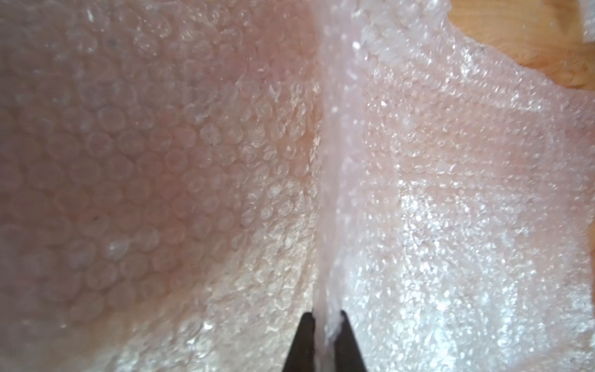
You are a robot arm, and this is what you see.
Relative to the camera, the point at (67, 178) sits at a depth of 0.107 m.
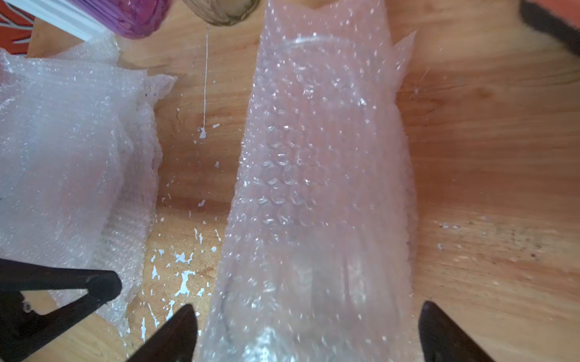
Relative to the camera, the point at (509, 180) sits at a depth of 0.169 m.
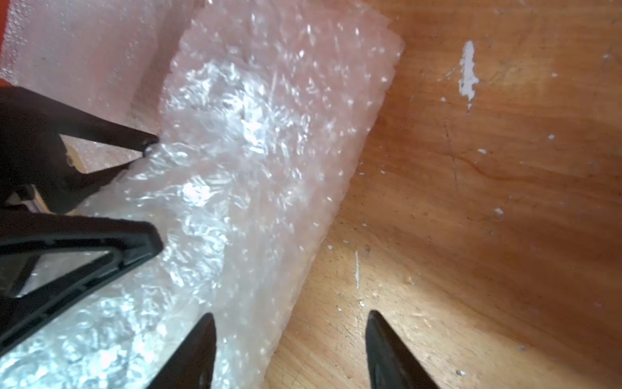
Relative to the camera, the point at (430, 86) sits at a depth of 0.148 m.
